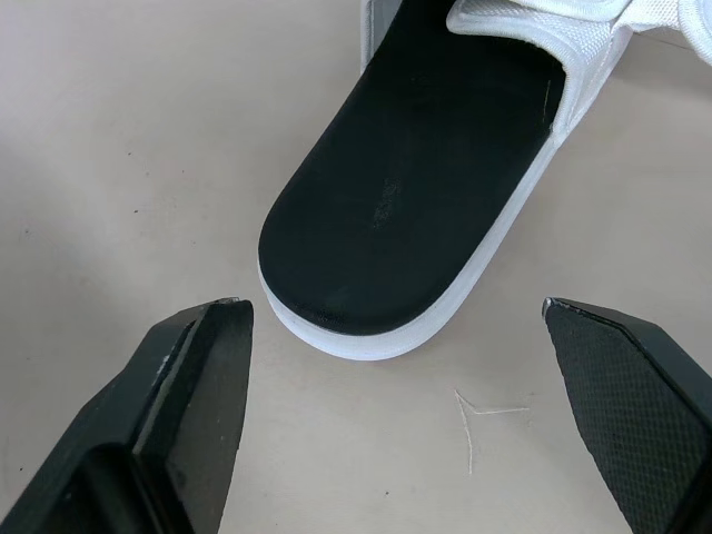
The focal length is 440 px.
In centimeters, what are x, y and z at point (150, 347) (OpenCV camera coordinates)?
(-3.2, 1.2, 6.8)

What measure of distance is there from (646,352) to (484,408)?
0.075m

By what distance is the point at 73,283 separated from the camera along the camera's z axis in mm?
182

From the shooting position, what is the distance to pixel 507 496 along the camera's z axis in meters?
0.127

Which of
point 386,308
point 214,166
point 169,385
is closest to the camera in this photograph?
point 169,385

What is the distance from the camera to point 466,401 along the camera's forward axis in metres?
0.138

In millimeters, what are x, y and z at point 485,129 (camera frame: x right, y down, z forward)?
(41, -45, 138)

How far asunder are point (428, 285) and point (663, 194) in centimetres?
9.7

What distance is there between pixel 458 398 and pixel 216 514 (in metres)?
0.088

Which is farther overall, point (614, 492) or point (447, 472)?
point (447, 472)

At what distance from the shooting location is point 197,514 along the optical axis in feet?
0.204

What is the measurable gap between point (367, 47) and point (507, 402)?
13.3cm

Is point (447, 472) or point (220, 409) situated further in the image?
point (447, 472)

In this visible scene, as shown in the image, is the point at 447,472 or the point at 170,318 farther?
the point at 447,472

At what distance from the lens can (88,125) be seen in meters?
0.220

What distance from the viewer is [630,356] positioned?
2.75 inches

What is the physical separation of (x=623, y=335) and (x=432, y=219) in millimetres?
67

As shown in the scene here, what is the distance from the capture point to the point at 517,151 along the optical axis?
0.442ft

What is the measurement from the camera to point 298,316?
0.128 metres

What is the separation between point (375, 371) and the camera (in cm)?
14.5

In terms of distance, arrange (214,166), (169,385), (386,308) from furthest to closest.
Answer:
(214,166) > (386,308) > (169,385)

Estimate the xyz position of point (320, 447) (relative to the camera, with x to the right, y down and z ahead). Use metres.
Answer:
(-0.012, 0.058, 0.141)

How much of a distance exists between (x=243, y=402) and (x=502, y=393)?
8.5cm
